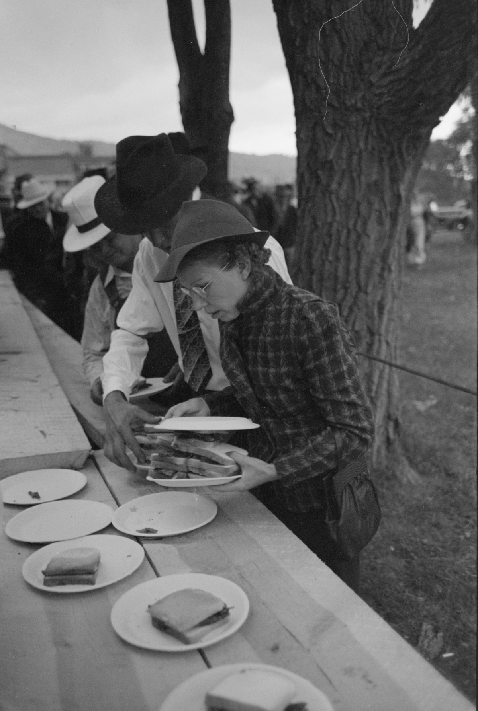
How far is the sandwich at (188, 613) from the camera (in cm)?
127.1
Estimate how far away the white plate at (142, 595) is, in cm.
134.4
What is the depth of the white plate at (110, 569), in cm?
157.5
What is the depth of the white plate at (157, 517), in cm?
183.7
